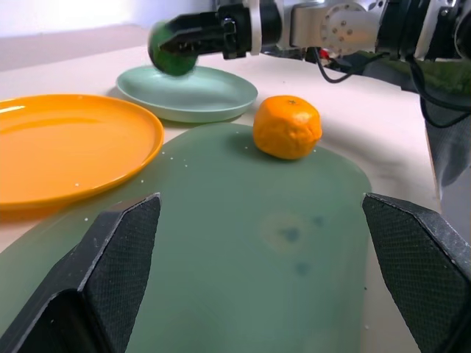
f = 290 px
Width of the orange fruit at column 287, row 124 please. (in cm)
7 cm.
